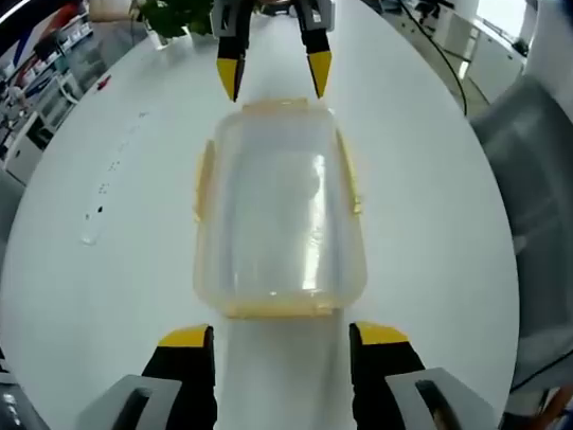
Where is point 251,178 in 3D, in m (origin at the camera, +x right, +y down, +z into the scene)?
(-0.038, -0.040, 0.244)

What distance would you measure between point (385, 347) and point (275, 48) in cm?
54.7

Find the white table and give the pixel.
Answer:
(66, 285)

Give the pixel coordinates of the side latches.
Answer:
[203,178]

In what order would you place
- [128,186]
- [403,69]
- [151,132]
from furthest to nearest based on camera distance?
[403,69] → [151,132] → [128,186]

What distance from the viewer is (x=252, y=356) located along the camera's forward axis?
16.8cm

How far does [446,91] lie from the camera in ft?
1.036

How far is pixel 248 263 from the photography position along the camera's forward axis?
0.672 ft

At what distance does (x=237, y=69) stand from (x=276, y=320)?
23.1 centimetres

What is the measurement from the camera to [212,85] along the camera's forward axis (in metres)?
0.350

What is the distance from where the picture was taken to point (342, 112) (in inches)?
11.28

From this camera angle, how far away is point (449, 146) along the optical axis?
25.3 centimetres

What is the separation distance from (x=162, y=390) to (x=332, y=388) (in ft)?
0.532

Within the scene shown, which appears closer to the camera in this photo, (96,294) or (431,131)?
(96,294)

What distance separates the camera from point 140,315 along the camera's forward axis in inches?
7.39

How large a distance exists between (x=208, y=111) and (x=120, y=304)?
0.300 m

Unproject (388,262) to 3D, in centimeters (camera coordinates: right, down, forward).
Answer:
(9.7, 4.4, 19.6)

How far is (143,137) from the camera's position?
30.8 cm

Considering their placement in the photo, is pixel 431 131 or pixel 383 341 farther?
pixel 431 131
